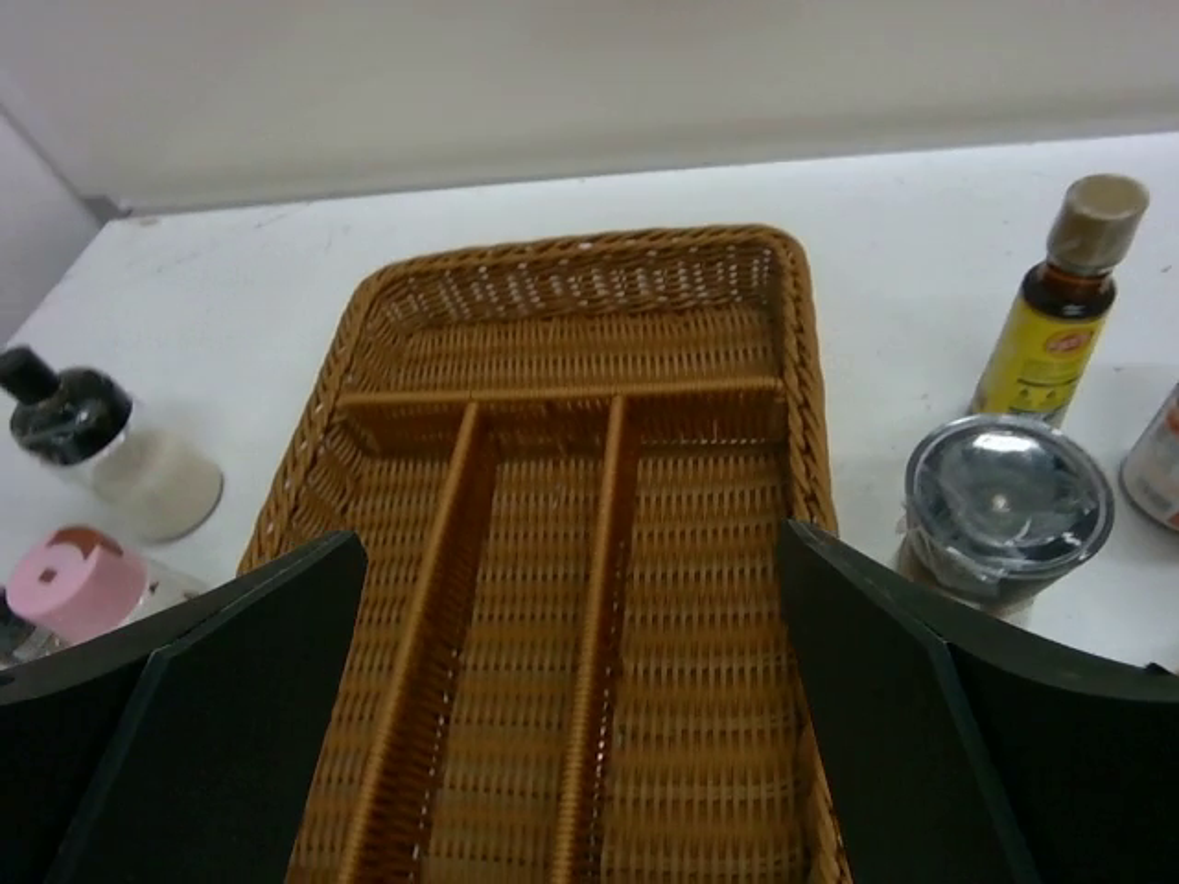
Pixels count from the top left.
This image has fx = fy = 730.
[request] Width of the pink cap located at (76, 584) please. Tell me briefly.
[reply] About 5.4cm.
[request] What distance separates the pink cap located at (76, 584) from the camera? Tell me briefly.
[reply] Roughly 33.0cm.
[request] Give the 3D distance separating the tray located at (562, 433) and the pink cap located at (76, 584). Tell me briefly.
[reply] Somewhere around 24.9cm.
